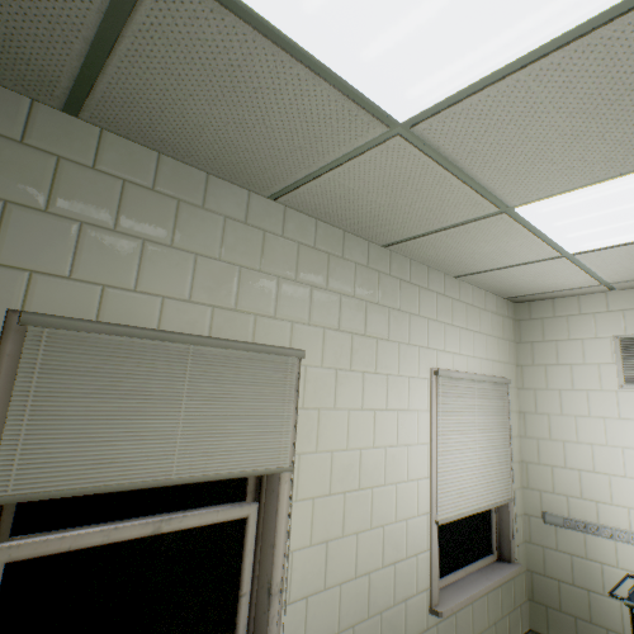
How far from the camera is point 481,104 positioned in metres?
1.46

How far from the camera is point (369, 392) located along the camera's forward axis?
281 cm

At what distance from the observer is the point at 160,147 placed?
1.96 meters

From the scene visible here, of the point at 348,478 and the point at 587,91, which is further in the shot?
the point at 348,478

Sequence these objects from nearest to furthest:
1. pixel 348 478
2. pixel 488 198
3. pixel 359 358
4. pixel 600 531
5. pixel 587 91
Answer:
pixel 587 91
pixel 488 198
pixel 348 478
pixel 359 358
pixel 600 531

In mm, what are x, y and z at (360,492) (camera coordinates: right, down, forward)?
(293, 1124, 2660)

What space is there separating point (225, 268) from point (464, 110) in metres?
1.38

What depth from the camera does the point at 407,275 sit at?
3.22m

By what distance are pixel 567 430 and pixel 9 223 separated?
14.8 ft

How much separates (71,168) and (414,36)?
1478 millimetres

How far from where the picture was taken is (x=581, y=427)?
3.76 metres

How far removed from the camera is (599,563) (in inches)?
138

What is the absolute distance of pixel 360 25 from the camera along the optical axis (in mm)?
1188

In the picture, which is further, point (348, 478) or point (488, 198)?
point (348, 478)

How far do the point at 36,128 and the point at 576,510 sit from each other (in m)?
4.83

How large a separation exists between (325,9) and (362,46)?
0.17 metres

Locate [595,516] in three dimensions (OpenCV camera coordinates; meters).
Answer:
(2.54, 1.81, 3.58)

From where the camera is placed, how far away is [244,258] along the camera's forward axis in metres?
2.28

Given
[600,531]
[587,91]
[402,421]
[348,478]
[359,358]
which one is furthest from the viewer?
[600,531]

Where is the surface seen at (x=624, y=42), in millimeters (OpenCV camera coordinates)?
(949, -848, 1132)

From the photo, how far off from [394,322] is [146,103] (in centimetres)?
210

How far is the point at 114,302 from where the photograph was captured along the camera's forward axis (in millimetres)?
1848

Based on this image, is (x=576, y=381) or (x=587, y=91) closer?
(x=587, y=91)
